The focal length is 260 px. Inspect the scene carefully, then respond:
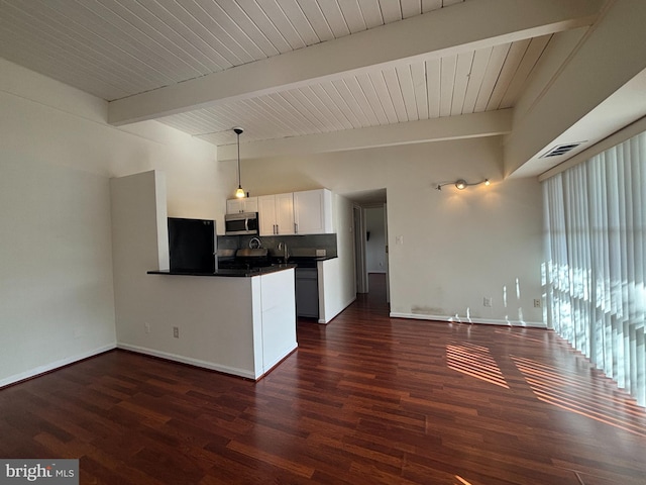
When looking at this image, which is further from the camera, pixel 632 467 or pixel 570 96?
pixel 570 96

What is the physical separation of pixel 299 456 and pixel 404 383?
1148 mm

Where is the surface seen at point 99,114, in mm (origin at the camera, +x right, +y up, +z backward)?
(-2676, 1529, -3055)

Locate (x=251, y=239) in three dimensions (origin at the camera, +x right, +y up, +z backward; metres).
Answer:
(-1.45, 0.05, -5.20)

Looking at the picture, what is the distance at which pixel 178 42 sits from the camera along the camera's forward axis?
84.4 inches

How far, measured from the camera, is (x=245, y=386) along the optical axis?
7.58 ft

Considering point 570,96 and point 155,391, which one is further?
point 155,391

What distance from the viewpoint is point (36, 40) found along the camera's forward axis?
215 cm

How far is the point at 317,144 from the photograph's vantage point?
411 centimetres

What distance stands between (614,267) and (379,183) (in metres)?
2.91

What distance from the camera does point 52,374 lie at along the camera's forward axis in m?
2.62

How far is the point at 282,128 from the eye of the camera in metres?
3.91

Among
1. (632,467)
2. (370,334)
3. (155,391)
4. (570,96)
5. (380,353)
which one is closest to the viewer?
(632,467)

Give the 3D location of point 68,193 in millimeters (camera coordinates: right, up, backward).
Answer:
(-2825, 543, -2828)

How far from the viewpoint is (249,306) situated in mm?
2389

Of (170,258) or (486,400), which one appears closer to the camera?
(486,400)

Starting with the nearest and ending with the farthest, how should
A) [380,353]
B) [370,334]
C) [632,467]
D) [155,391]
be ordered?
[632,467], [155,391], [380,353], [370,334]

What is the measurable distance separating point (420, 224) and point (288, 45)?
119 inches

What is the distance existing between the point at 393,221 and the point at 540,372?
256cm

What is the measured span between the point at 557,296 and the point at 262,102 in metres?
4.43

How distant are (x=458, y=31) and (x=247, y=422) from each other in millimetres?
3181

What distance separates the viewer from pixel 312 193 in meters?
4.33

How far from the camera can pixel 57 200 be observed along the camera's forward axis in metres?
2.74
